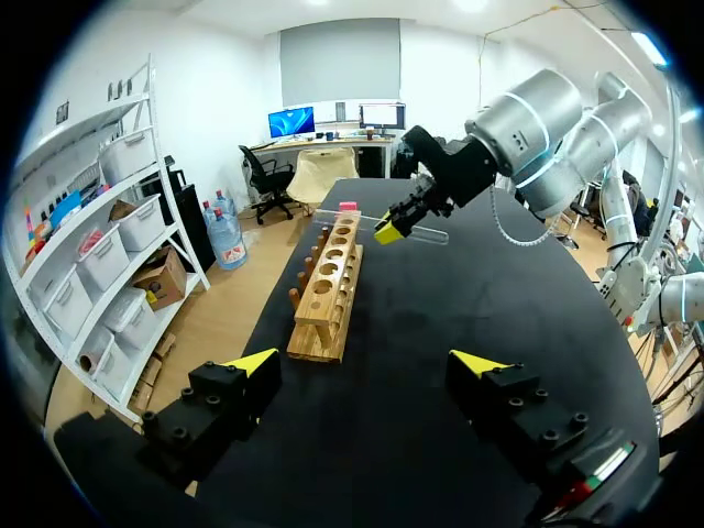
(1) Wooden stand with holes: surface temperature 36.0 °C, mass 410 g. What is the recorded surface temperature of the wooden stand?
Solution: The recorded surface temperature of the wooden stand is 36.0 °C.
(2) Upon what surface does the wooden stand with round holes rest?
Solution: A black tabletop.
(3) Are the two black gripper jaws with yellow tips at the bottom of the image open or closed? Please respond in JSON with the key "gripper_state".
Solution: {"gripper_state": "open"}
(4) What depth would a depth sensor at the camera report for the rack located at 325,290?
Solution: 25.5 cm.
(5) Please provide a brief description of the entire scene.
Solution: A robotic arm with a black gripper reaches over a dark table, holding a clear, elongated object near a wooden stand with round holes. White shelves holding storage bins stand to the left. In the background there are a desk with monitors, chairs and large water bottles.
